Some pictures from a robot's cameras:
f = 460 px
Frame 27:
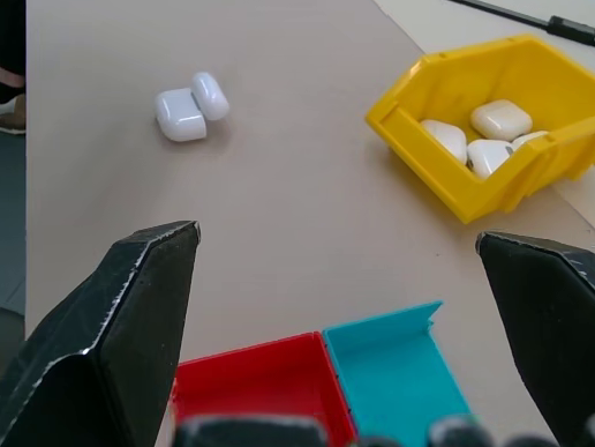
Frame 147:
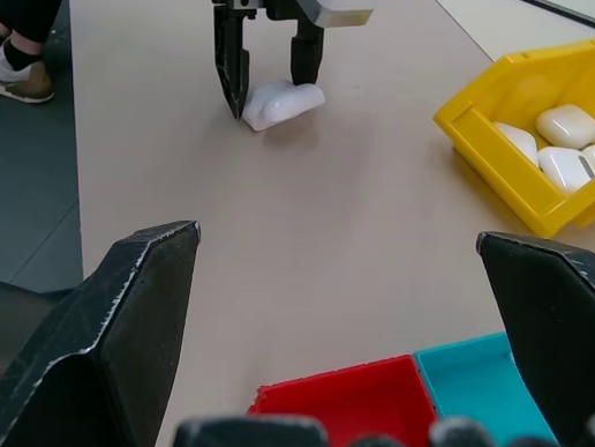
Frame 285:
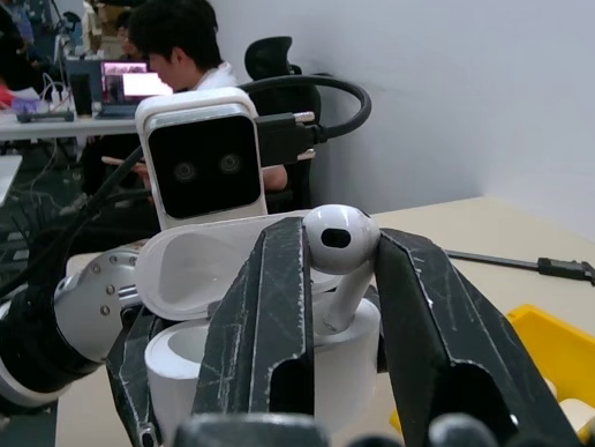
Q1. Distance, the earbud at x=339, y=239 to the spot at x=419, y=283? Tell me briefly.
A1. 2.5cm or so.

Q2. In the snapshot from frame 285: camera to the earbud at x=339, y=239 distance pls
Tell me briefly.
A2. Looks like 9.3cm.

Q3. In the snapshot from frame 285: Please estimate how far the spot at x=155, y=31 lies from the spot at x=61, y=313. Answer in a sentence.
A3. The distance is about 103.7cm.

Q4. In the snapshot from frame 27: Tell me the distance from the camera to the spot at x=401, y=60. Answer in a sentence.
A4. Its depth is about 47.6cm.

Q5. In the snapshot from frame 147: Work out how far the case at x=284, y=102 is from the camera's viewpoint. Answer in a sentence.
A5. The depth is 31.0cm.

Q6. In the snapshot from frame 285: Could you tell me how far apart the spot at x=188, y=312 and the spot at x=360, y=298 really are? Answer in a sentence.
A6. The distance is about 6.1cm.

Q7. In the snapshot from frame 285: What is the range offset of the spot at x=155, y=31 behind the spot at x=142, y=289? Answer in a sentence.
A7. It's 97.4cm farther away.

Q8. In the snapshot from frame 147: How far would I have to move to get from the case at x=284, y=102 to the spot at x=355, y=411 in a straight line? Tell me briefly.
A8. Somewhere around 19.9cm.

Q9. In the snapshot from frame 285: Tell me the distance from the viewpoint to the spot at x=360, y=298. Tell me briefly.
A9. About 10.9cm.

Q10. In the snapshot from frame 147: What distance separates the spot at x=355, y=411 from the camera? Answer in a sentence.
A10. I'd say 20.9cm.

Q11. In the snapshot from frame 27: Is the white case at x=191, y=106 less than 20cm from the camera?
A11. no

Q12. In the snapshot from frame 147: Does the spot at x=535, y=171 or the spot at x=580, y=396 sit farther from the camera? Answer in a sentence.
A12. The spot at x=535, y=171 lies farther out.

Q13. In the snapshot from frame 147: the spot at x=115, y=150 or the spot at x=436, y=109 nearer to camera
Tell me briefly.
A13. Going with the spot at x=115, y=150.

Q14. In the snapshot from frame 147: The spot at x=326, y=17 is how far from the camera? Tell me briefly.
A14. About 24.3cm from the camera.

